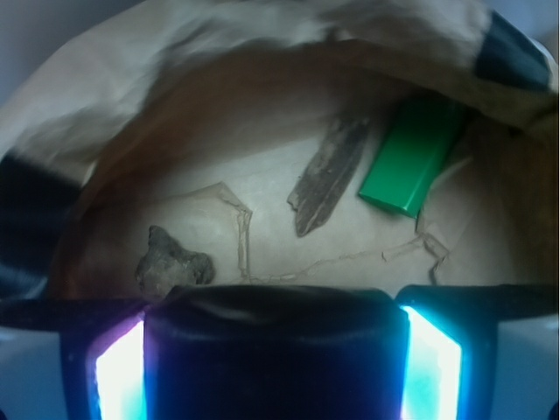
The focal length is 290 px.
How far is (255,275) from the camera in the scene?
152mm

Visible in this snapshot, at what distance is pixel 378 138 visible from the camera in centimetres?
15.4

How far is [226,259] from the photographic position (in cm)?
15.3

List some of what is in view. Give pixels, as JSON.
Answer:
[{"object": "brown rock", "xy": [171, 261]}, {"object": "black box", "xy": [276, 360]}, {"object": "green rectangular block", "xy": [414, 157]}, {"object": "brown paper bag", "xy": [175, 80]}]
